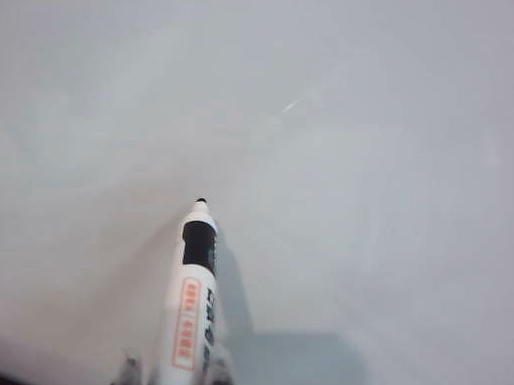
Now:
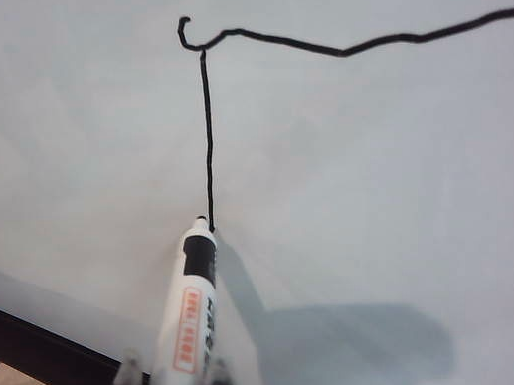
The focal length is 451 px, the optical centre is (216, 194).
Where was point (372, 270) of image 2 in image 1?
[325, 355]
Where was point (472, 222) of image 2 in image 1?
[391, 330]
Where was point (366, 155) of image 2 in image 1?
[324, 283]
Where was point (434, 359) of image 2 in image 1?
out of view
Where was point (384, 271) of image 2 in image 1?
[334, 356]
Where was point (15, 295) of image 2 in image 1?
[5, 355]
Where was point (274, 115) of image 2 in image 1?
[264, 251]
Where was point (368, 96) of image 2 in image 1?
[327, 250]
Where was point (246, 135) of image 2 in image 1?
[241, 260]
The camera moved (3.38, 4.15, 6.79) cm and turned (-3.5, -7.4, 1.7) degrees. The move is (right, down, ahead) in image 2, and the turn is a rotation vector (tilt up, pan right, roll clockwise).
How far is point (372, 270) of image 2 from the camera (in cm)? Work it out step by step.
Same point in image 1: (325, 355)
Lens distortion: small
With the camera's turn undone = (325, 355) rotated by (3.5, 7.4, -1.7) degrees = (391, 326)
Parallax in y = 326 - 270 = 56 px
Pixels from centre = 326 - 194 = 132 px
Depth = (focal length · move down - pixels from centre · move ahead) / parallax = (451 · 4.15 - 132 · 6.79) / 56 = (1871.65 - 896.28) / 56 = 975.37 / 56 = 17.4 cm
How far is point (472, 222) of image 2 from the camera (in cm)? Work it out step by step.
Same point in image 1: (391, 330)
Lens distortion: small
With the camera's turn undone = (391, 330) rotated by (3.5, 7.4, -1.7) degrees = (462, 301)
Parallax in y = 301 - 222 = 79 px
Pixels from centre = 301 - 194 = 107 px
Depth = (focal length · move down - pixels from centre · move ahead) / parallax = (451 · 4.15 - 107 · 6.79) / 79 = (1871.65 - 726.53) / 79 = 1145.12 / 79 = 14.5 cm
